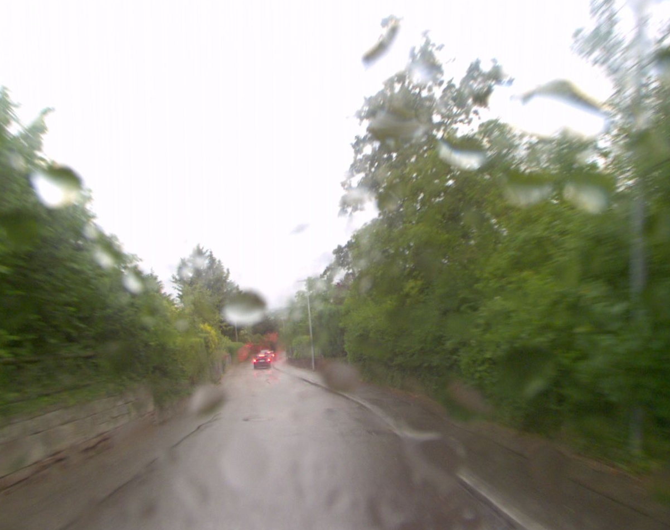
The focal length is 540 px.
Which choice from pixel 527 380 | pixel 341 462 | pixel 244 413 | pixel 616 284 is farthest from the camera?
pixel 244 413

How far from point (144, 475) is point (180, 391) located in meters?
8.19

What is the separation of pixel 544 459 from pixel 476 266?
4676 millimetres

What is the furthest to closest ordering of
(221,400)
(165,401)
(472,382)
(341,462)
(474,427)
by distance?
1. (221,400)
2. (165,401)
3. (472,382)
4. (474,427)
5. (341,462)

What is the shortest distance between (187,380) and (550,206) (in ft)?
36.7

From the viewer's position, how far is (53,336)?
27.6 ft

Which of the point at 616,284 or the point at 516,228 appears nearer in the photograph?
the point at 616,284

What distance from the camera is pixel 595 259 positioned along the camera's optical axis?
6159 mm

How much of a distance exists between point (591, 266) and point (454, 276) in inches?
200

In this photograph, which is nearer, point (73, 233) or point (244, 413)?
point (73, 233)

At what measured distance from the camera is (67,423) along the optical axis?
7.17 meters

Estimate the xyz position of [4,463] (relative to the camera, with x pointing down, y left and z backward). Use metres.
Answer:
(2.15, 3.65, -5.47)

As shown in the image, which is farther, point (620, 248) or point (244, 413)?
point (244, 413)

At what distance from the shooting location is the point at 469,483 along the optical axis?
220 inches

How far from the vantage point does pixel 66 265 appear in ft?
22.1

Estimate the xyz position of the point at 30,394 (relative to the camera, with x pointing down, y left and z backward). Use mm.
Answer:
(1608, 3873, -6440)

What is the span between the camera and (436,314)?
11381 mm

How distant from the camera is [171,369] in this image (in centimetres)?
1354

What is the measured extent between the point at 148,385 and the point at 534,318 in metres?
8.05

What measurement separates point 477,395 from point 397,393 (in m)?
5.93

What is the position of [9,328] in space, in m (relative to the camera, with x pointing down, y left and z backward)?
(0.78, 4.06, -6.41)

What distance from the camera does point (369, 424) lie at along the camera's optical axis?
10.7 metres

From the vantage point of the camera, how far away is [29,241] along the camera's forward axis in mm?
6421
